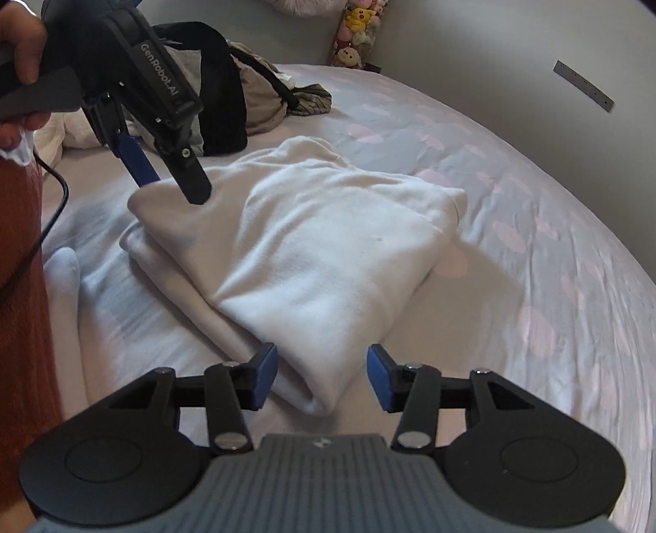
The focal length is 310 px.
The spot at (460, 141) appears at a camera distance of 70.4 cm.
The estimated depth of the spot at (484, 375) from the camera is 8.4 cm.
Seen from the camera, the spot at (156, 82) lies at a depth of 11.4 cm.
The picture puts the spot at (74, 202) at a depth of 23.7 cm.
Out of the spot at (153, 301) and the spot at (330, 187), the one further from the camera is the spot at (330, 187).
From the lens, the spot at (257, 269) is about 20.8 cm away.
distance from the spot at (484, 375) to the spot at (156, 82) is roughly 18.3 cm
